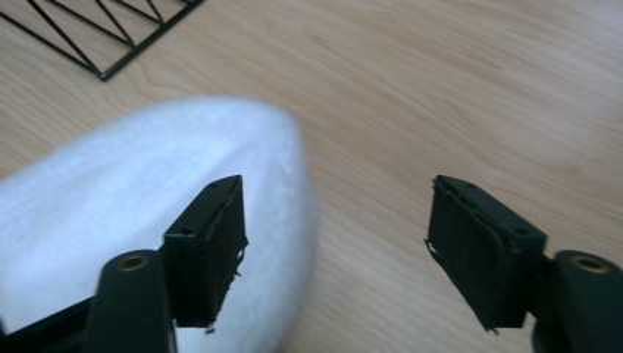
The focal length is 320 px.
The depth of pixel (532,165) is 21.2cm.
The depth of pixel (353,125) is 21.9cm.
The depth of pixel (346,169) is 20.5cm.
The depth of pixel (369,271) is 18.0cm.
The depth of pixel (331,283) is 17.6cm.
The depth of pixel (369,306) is 17.2cm.
